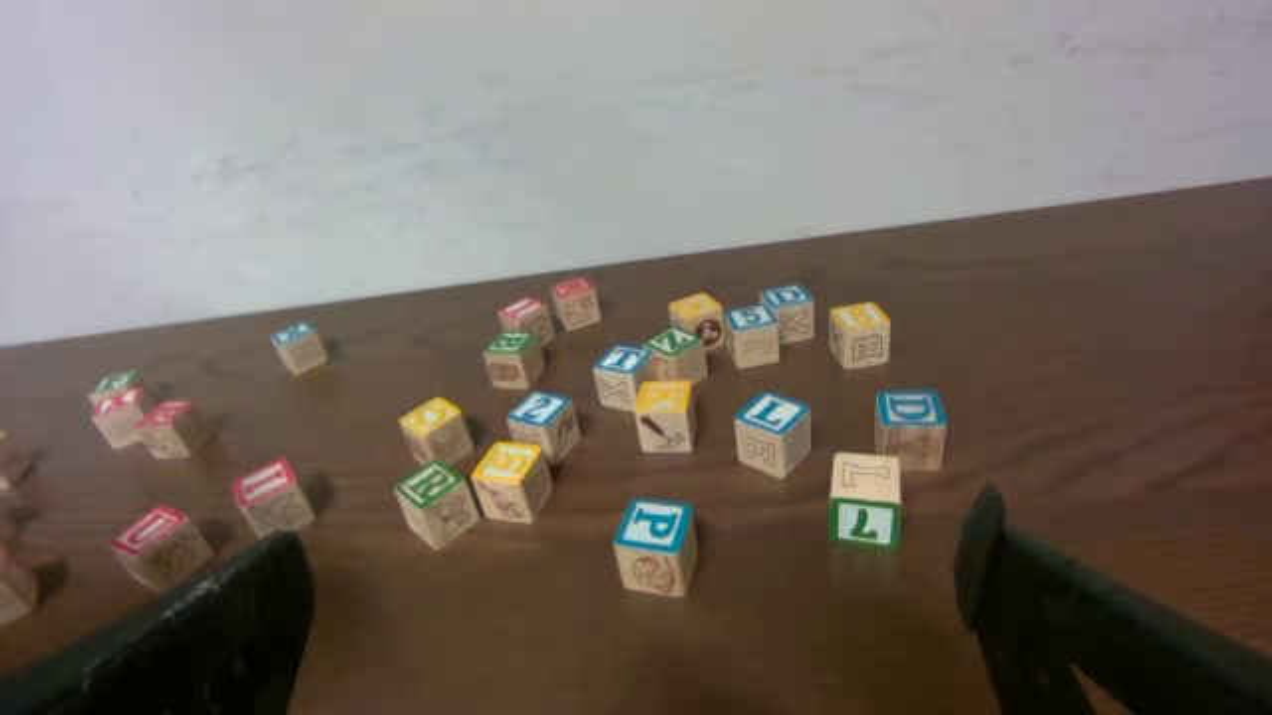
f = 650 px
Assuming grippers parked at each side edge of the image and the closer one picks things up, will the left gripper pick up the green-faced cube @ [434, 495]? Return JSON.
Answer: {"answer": "yes"}
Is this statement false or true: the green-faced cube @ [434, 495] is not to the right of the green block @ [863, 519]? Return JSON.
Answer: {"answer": "true"}
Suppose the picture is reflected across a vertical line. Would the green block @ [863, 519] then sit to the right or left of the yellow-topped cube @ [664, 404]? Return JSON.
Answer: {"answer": "left"}
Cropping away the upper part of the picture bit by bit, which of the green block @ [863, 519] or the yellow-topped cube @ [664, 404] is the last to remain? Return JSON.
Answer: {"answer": "the green block"}
